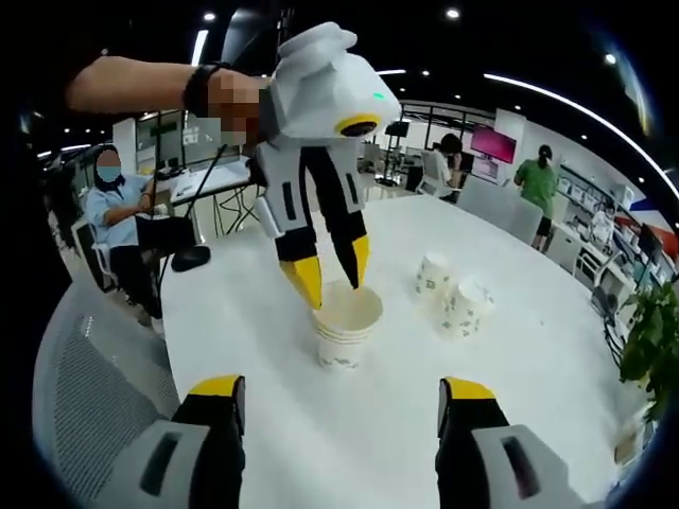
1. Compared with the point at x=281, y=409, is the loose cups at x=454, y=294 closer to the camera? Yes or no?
no
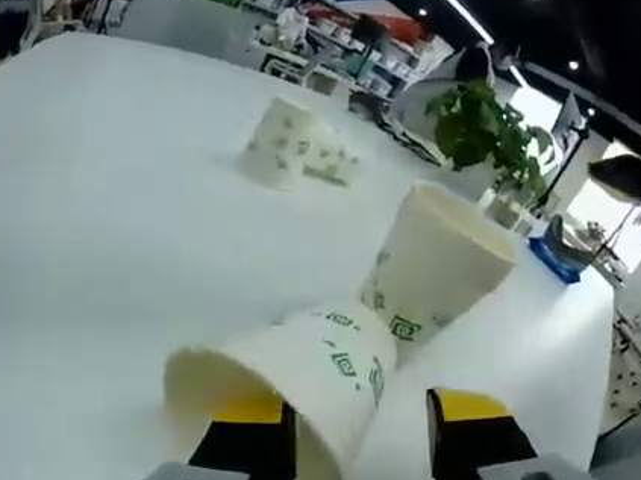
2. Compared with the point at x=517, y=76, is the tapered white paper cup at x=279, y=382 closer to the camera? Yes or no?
yes
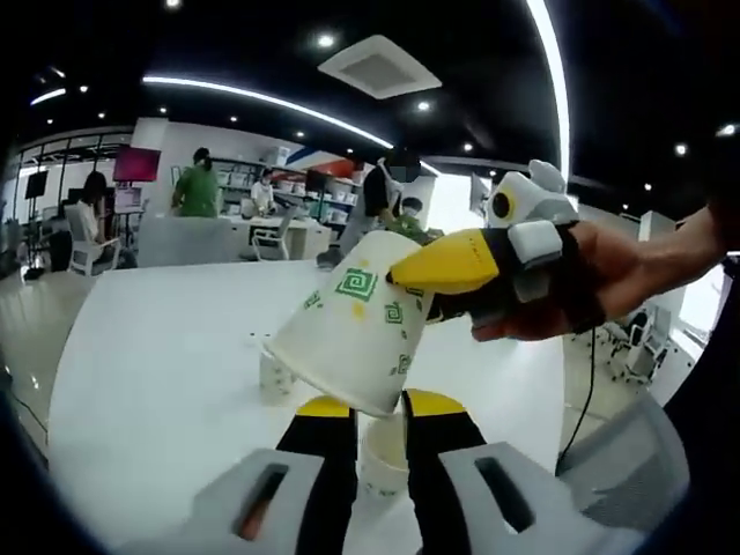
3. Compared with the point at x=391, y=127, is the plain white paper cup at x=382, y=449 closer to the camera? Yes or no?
yes
